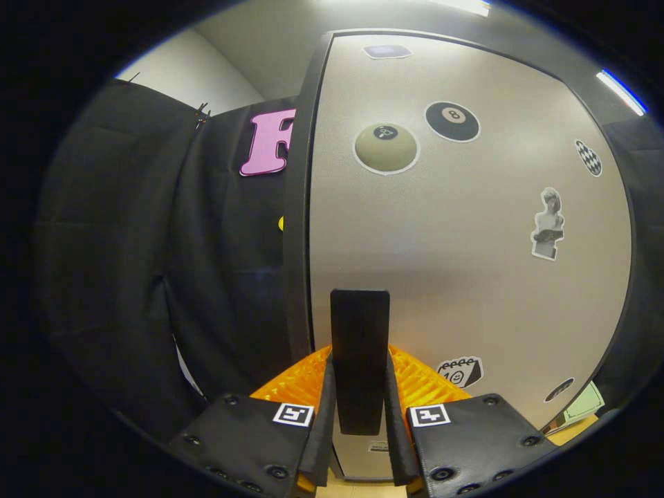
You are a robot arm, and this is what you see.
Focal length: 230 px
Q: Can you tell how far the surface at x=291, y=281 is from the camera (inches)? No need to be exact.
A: 5 inches, roughly.
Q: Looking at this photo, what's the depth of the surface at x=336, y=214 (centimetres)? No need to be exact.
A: That's 14 centimetres.
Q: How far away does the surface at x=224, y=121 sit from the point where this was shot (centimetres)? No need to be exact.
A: 71 centimetres from the camera.
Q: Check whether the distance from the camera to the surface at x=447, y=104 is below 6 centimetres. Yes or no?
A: no
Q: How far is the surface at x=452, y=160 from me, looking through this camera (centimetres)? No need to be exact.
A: Close to 12 centimetres.
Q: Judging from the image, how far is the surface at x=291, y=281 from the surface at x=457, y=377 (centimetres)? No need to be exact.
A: Just about 15 centimetres.
